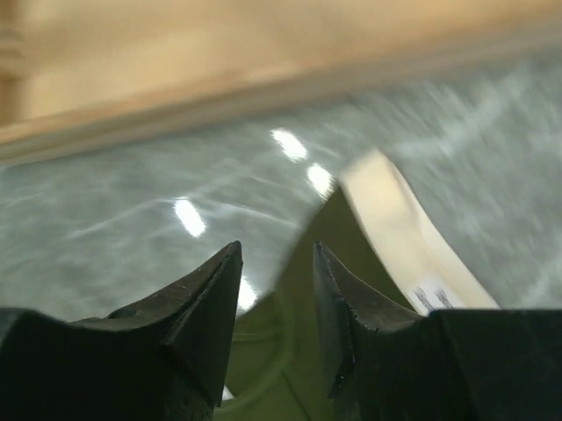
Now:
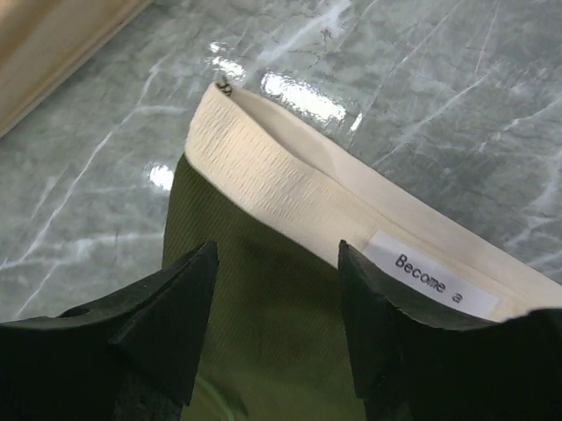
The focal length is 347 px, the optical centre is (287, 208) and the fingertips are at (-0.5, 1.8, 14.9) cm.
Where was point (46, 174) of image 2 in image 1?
[225, 155]
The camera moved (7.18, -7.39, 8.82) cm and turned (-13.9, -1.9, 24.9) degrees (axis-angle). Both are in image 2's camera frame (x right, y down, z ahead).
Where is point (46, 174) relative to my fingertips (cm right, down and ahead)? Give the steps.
In image 1: (225, 155)
Lens distortion: small
Without the rotation = (225, 155) rotated by (13.9, 1.9, -24.9) degrees = (197, 98)
Shift in x = 197 - 46 = 151 px
Pixels from centre = 197 - 287 = -90 px
Depth = (focal length × move right - pixels from centre × move ahead) / shift = (347 × 7.18 - (-90) × 8.82) / 151 = (2491.46 - (-793.8)) / 151 = 3285.26 / 151 = 21.8 cm
Right of the camera ≈ -15.4 cm
Down from the camera ≈ -2.2 cm
Offset = (right, down, depth) - fingertips = (-15.4, -2.2, 21.8) - (-0.5, 1.8, 14.9) = (-14.9, -4.0, 6.9) cm
Between the fingers? no
